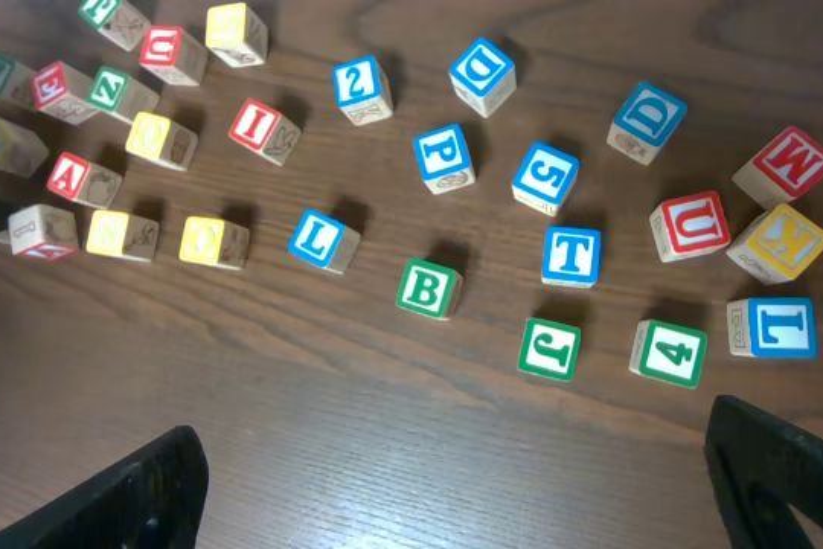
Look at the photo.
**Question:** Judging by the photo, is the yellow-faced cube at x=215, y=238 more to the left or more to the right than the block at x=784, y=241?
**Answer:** left

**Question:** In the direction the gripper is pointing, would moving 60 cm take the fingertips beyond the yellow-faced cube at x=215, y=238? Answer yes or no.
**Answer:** Yes

